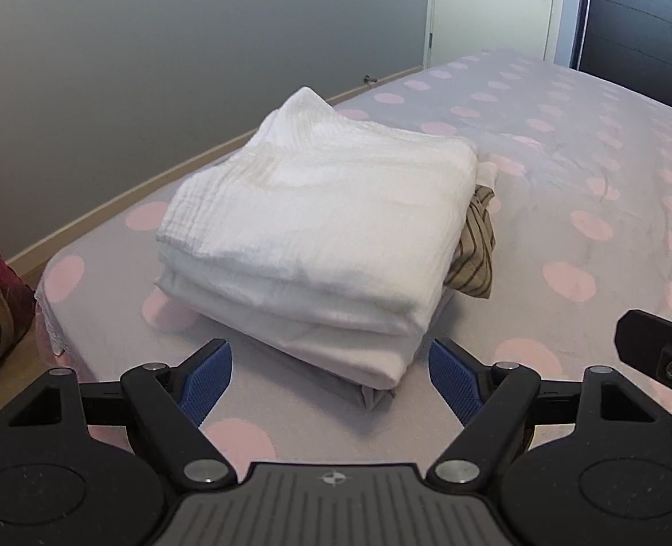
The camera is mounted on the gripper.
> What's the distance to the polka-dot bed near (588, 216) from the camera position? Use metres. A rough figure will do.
0.58 metres
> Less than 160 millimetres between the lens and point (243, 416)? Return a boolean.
false
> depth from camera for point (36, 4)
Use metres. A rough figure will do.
0.81 metres
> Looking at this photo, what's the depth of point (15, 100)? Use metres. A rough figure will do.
0.92 metres
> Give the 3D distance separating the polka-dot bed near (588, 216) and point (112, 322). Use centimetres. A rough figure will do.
67 centimetres
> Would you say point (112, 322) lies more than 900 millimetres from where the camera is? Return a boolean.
false
